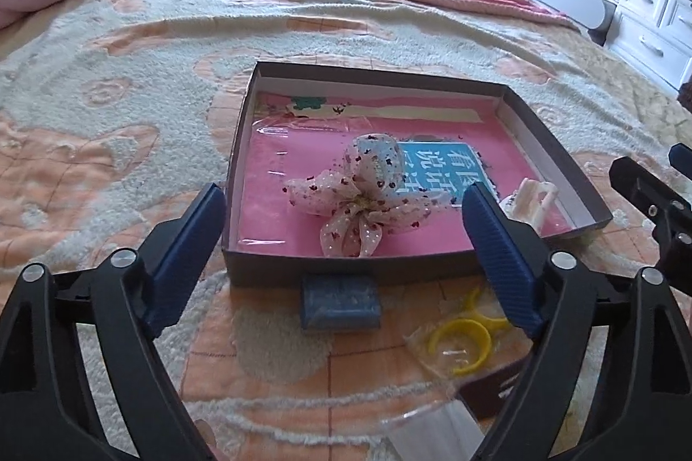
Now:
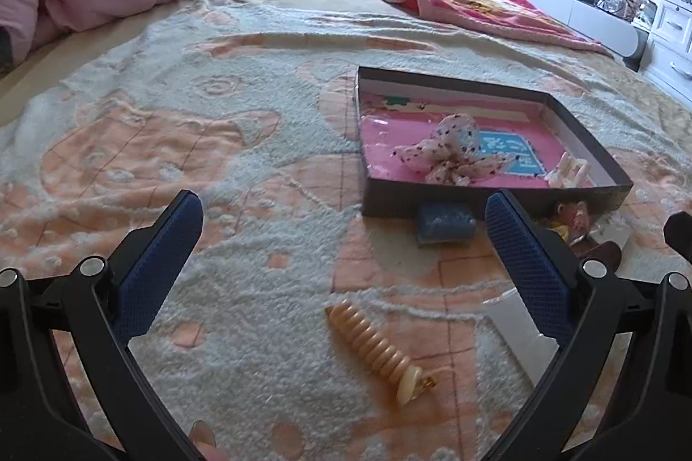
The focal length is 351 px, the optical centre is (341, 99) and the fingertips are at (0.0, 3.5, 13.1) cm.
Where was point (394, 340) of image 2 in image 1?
out of view
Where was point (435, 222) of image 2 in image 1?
[320, 312]
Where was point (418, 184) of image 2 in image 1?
[295, 258]
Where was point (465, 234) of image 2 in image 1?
[365, 324]
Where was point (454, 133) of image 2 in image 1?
[367, 161]
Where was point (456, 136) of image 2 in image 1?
[369, 165]
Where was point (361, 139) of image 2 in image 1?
[238, 175]
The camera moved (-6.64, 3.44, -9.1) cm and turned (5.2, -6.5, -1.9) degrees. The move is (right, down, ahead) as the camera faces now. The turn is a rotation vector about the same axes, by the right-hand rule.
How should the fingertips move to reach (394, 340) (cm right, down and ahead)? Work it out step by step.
Match in image 1: out of view, so can't triangulate
Depth ≈ 16.6 cm
Right of the camera ≈ 3.1 cm
Down from the camera ≈ 14.0 cm
Offset = (right, down, depth) - fingertips = (3.1, 14.0, 16.6) - (0.0, 3.5, 13.1) = (3.1, 10.5, 3.5) cm
Is that point where the fingertips would close? no
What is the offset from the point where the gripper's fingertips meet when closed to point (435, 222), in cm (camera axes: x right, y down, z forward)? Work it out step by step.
Match in image 1: (320, 312)
Lens distortion: too large to triangulate
Depth ≈ 23.4 cm
Right of the camera ≈ 6.8 cm
Down from the camera ≈ 8.9 cm
Offset = (right, down, depth) - fingertips = (6.8, 8.9, 23.4) - (0.0, 3.5, 13.1) = (6.8, 5.4, 10.3) cm
Is that point where the fingertips would close? no
